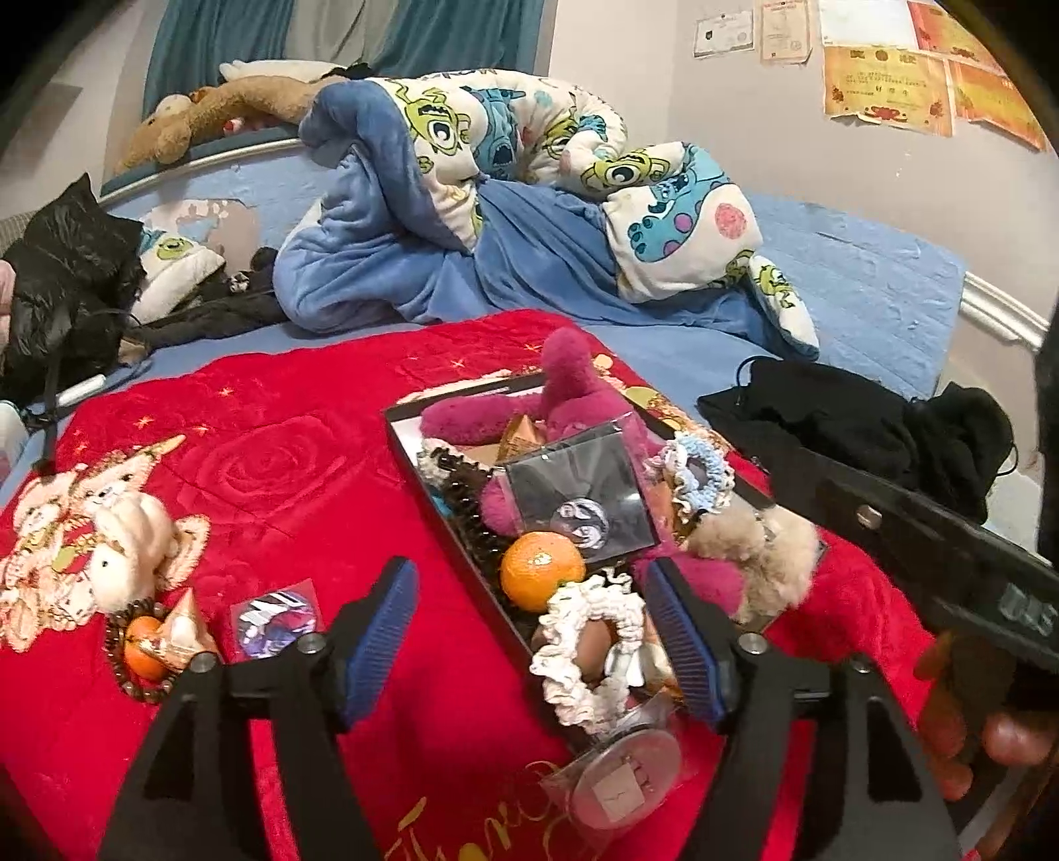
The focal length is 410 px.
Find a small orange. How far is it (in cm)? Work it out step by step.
Location: (538, 563)
Edge pixels: (506, 595), (571, 541)
Span in pixels = √((571 - 506)² + (595 - 541)²) = 85 px
Real span ≈ 3.9 cm
Distance from the camera = focal length · real span / span in pixels = 410 · 3.9 / 85 = 18.8 cm
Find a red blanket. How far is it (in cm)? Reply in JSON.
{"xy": [284, 458], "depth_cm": 33.4}
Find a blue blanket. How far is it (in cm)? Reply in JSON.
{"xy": [380, 252], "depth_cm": 65.6}
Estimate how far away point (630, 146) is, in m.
0.892
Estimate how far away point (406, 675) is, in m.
0.186
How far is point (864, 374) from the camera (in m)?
0.663
